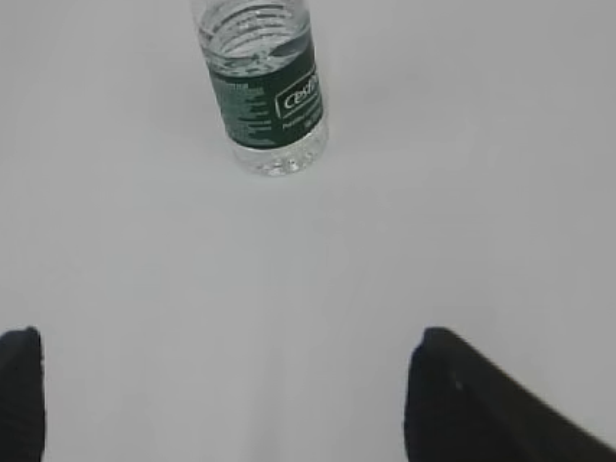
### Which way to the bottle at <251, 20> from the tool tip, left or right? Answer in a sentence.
Relative to the end effector, the bottle at <251, 20> falls on the right.

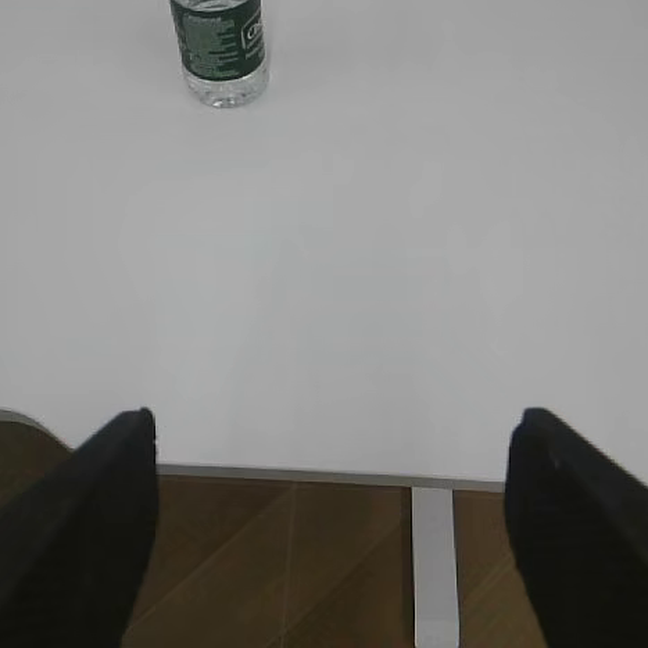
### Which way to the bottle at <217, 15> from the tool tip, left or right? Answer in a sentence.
Relative to the end effector, the bottle at <217, 15> falls on the left.

